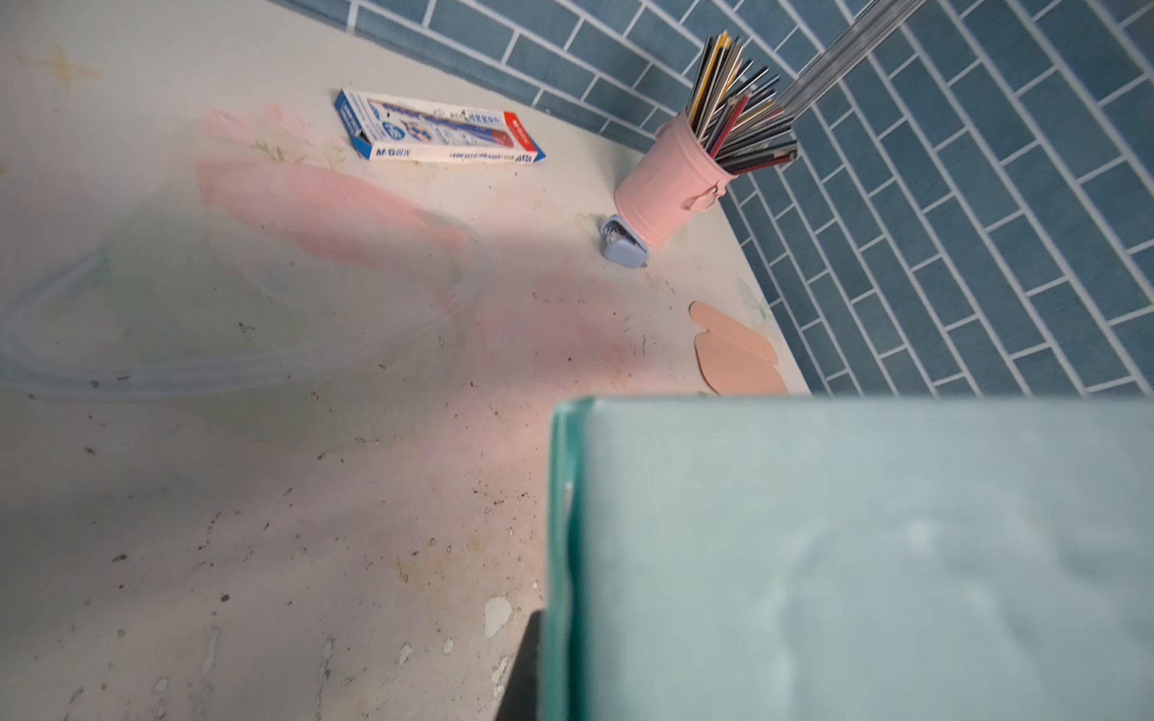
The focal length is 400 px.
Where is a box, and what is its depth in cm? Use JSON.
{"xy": [398, 128], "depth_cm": 32.9}
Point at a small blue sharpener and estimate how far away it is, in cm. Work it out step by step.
Position in the image: (622, 246)
Edge pixels: (603, 225), (640, 267)
Size in the image = sqrt((640 - 603)^2 + (267 - 225)^2) = 56 px
True size: about 6.3 cm
Distance from the camera = focal length * true size / size in the image = 400 * 6.3 / 56 = 45.0 cm
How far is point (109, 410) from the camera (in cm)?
18.4
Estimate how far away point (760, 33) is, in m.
0.555
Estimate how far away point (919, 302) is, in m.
0.607
